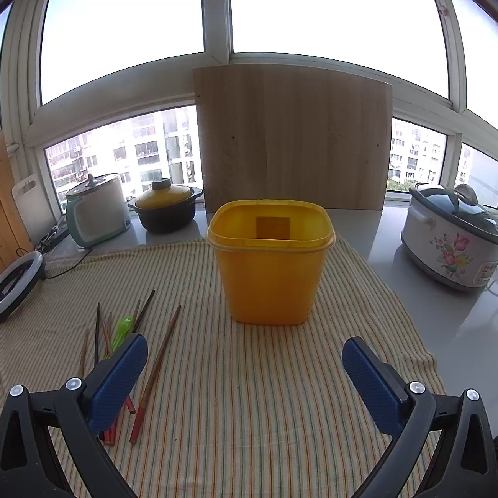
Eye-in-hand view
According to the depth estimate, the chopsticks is 27.7 cm from the camera.
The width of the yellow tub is 12.0 cm.
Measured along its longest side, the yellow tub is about 17.4 cm.
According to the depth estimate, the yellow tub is 25.1 cm from the camera.
